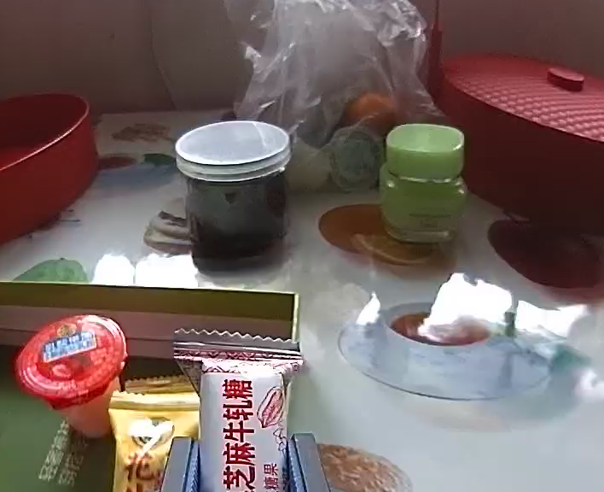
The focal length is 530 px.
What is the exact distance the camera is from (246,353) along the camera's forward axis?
13.2 centimetres

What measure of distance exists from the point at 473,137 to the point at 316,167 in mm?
118

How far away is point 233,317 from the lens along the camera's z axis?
0.787 ft

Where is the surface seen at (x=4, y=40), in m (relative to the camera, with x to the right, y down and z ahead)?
(-0.336, -0.255, 0.514)

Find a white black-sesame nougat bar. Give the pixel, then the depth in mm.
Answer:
(241, 460), 105 mm

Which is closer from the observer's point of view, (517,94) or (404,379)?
(404,379)

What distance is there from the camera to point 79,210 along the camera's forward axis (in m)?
0.371

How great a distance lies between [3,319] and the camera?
24.8 centimetres

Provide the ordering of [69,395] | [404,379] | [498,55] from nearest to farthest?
[69,395] → [404,379] → [498,55]

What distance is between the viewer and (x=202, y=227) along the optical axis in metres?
0.324

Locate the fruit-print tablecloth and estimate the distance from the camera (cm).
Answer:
(496, 486), 18.8 cm

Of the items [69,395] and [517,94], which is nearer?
[69,395]

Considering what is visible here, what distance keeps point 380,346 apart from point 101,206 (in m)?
0.236

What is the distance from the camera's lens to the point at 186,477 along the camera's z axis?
0.314 ft

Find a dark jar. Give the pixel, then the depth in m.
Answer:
[235, 200], 0.307 m

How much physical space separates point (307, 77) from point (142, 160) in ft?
0.549

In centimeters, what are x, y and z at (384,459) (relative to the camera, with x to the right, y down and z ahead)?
(3.5, 8.6, 20.1)

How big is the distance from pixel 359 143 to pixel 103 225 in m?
0.191

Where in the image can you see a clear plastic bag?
[321,16]

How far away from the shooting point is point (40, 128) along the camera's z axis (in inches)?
18.19

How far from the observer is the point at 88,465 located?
0.632 ft

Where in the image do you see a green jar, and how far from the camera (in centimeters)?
[421, 183], 30.9 centimeters

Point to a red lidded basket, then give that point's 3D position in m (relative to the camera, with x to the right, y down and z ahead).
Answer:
(564,136), at (0.176, -0.077, 0.317)
